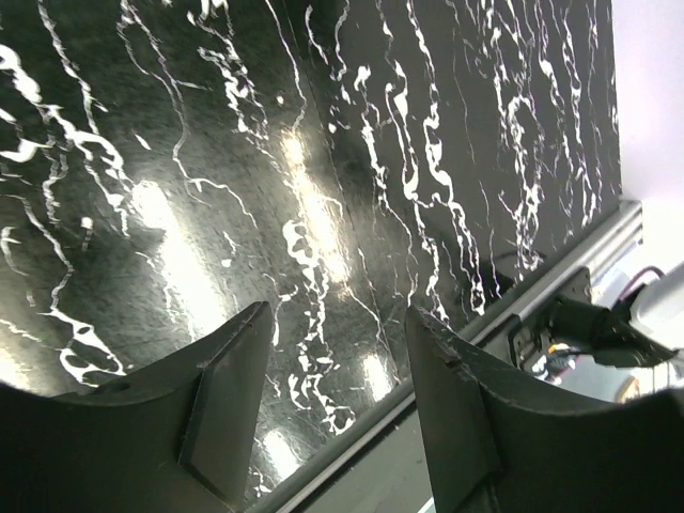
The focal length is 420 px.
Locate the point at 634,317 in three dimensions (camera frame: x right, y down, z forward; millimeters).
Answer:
(323, 64, 458)

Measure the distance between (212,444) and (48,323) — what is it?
0.214 meters

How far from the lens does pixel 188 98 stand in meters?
0.269

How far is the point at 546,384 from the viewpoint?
8.1cm

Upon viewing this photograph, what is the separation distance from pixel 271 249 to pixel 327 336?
3.72 inches

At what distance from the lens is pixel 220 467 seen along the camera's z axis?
0.091 metres

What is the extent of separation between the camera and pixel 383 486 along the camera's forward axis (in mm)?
427

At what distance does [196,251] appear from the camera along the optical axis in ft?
0.936

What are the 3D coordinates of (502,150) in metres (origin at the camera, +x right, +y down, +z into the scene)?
(0.179, -0.124, 0.468)

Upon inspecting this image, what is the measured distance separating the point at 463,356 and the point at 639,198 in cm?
80.1

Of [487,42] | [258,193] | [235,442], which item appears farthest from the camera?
[487,42]

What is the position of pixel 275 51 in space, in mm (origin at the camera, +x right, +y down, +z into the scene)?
(-49, -150, 298)

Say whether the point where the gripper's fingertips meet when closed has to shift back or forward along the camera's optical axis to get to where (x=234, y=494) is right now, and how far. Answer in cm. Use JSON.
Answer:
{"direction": "back", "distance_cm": 4.5}

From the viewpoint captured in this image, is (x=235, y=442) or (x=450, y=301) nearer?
(x=235, y=442)

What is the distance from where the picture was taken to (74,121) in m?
0.235

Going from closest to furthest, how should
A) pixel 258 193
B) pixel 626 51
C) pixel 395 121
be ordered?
pixel 258 193 → pixel 395 121 → pixel 626 51

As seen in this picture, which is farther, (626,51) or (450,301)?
(626,51)

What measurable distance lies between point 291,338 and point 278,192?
0.117 metres

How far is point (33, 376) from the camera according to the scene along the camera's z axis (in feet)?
0.788

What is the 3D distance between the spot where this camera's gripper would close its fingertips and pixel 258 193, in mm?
181

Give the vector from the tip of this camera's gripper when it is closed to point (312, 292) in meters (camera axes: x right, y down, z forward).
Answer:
(-0.024, 0.007, 0.196)

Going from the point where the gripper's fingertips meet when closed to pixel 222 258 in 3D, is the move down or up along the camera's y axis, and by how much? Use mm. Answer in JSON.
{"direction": "up", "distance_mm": 21}

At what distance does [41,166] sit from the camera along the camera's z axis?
22.9cm

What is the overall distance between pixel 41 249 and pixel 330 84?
229 millimetres

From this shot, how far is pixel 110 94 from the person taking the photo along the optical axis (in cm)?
24.3

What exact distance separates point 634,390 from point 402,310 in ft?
2.236

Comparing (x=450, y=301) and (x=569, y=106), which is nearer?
(x=450, y=301)
